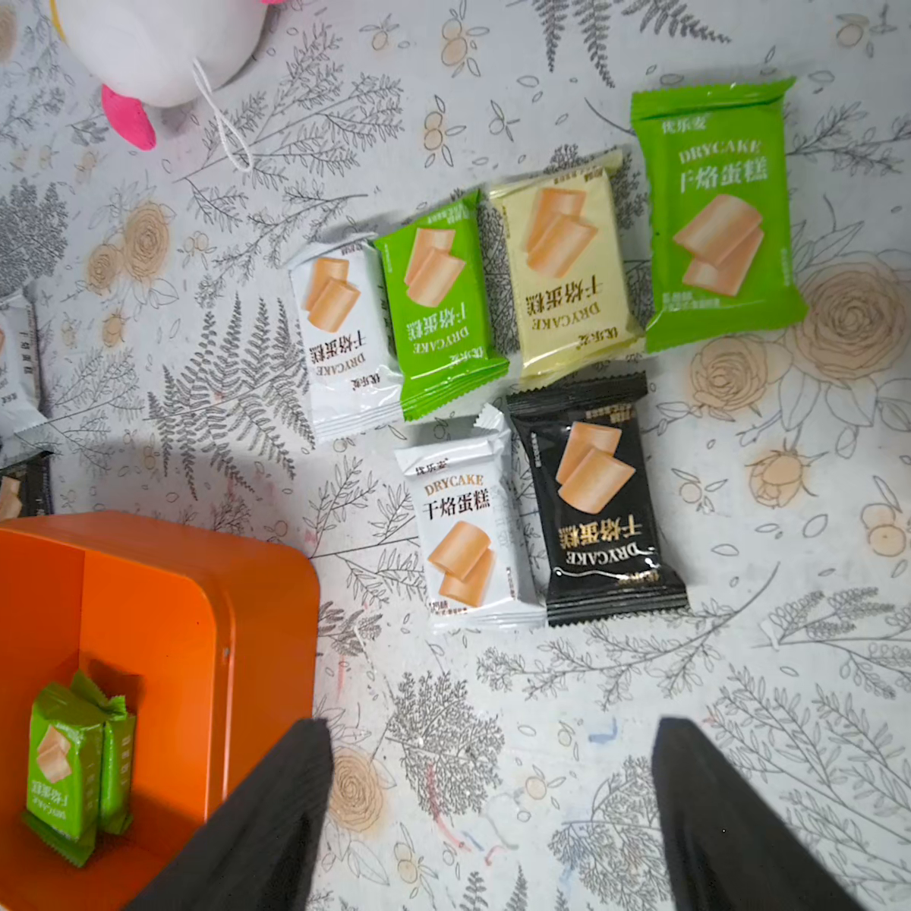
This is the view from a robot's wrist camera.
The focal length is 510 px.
Pick whichever of the white packet located at column 354, row 374 and the orange storage box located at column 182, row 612 is closer to the fingertips. Answer in a sentence.
Answer:
It's the white packet.
Pick whichever of the green packet located at column 708, row 130 and the black packet located at column 613, row 577 is closer to the fingertips. Answer in a sentence.
Answer:
It's the black packet.
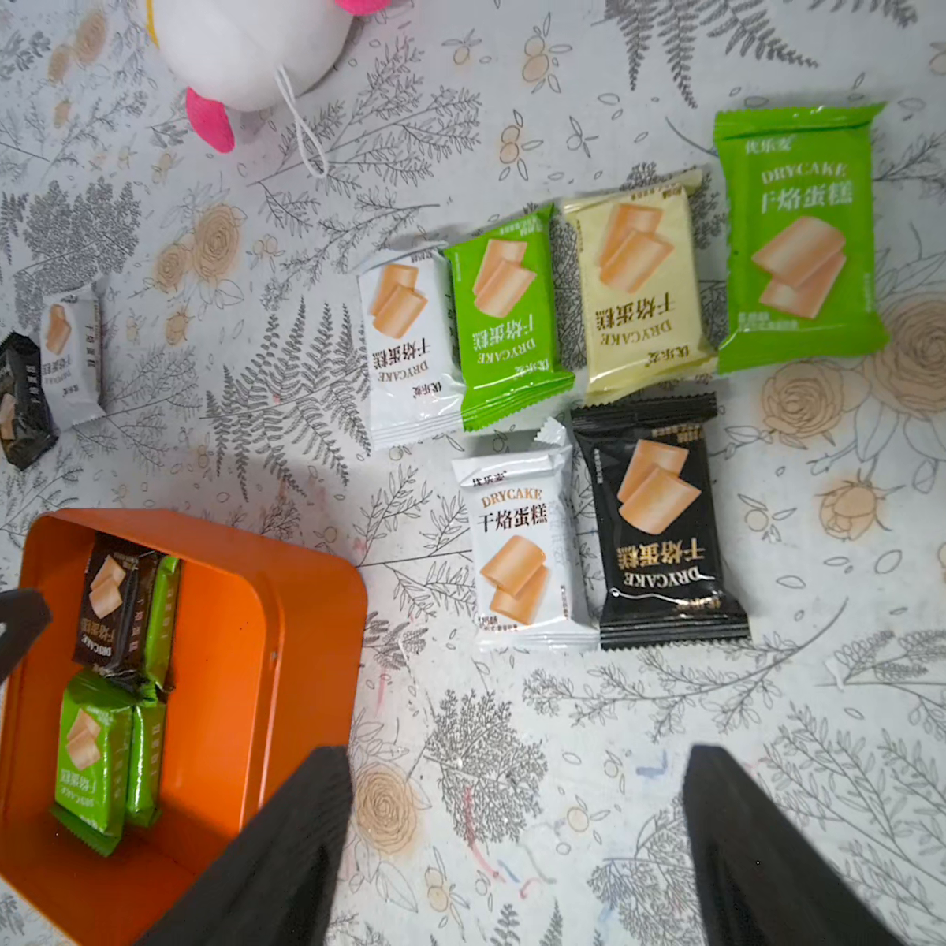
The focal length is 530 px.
Pick whichever of the white packet located at column 406, row 287 and the orange storage box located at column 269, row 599 is closer to the fingertips. Answer in a sentence.
Answer:
It's the orange storage box.
Pick whichever of the green packet located at column 795, row 155 and the black packet located at column 668, row 602 is closer to the fingertips. Answer in a sentence.
Answer:
It's the black packet.
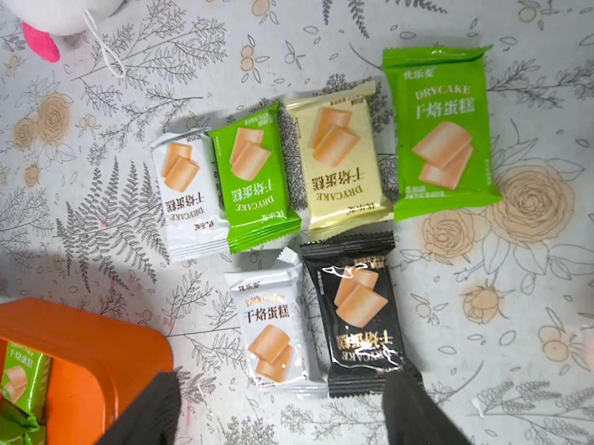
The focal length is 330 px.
Pick whichever of the black packet located at column 368, row 350 and the white packet located at column 194, row 213 is closer to the fingertips. Answer in a sentence.
Answer:
It's the black packet.
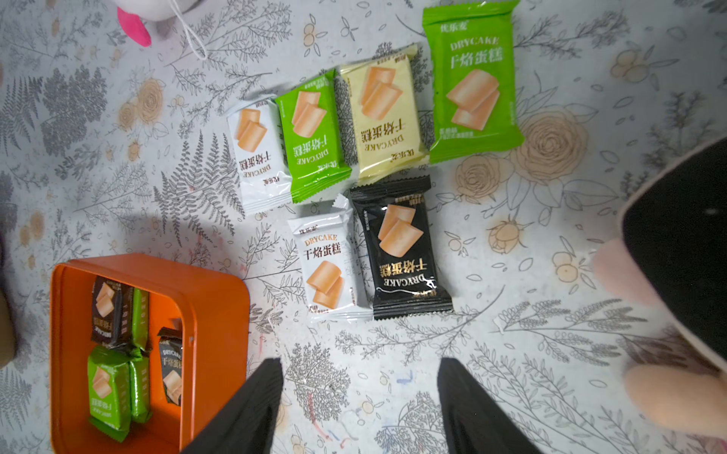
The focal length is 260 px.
Pick whichever of the white packet located at column 266, row 180 and the black packet located at column 410, row 292 is closer to the fingertips. Answer in a sentence.
Answer:
It's the black packet.
